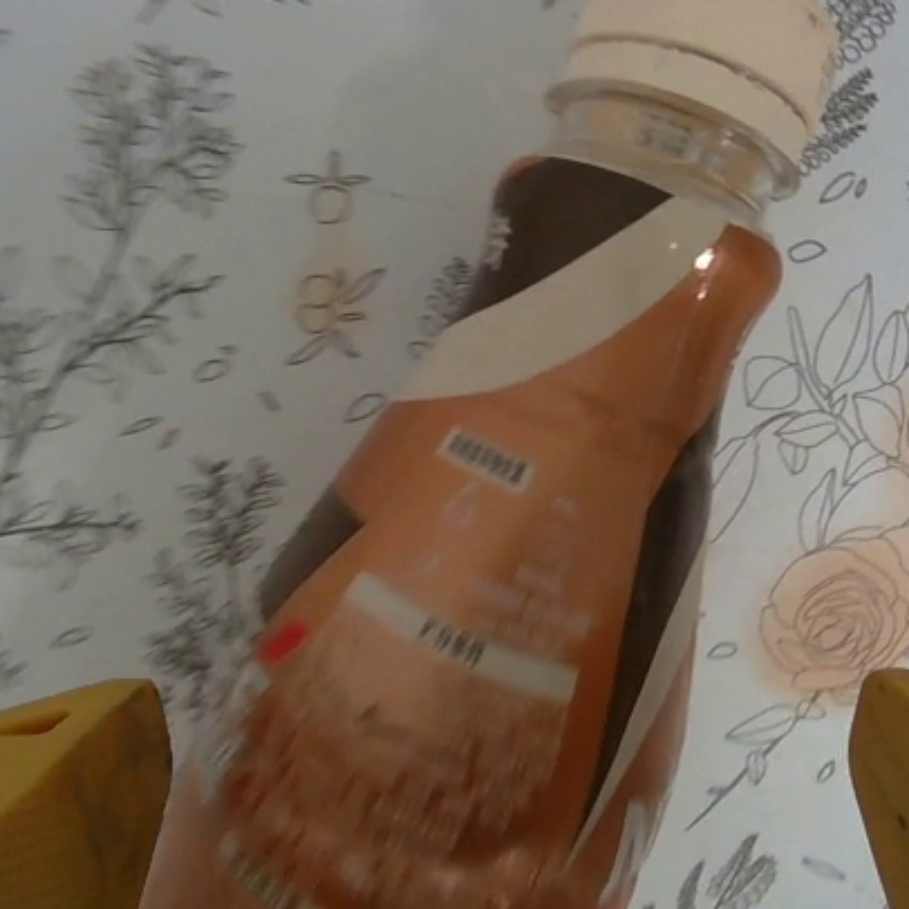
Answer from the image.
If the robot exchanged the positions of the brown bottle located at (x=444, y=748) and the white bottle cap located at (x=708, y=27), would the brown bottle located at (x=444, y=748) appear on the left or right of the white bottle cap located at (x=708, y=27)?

Right.

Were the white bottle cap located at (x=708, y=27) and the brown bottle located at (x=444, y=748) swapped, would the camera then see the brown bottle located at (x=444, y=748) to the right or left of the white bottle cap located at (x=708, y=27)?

Right.

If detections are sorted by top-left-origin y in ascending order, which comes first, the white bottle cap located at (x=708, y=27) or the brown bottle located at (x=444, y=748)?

The white bottle cap.

